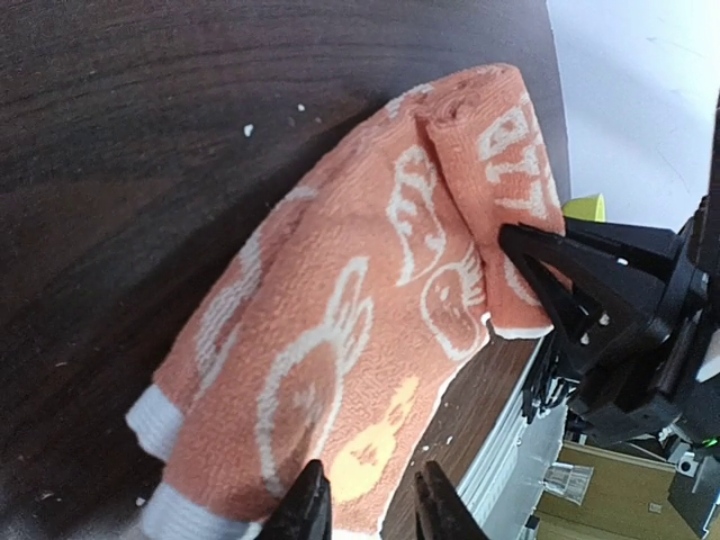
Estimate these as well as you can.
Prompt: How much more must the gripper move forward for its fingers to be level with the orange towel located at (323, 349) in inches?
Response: 0.6

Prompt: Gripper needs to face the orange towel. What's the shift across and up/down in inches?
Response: left: 0.5; up: 1.3

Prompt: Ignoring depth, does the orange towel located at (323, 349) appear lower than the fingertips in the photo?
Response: no

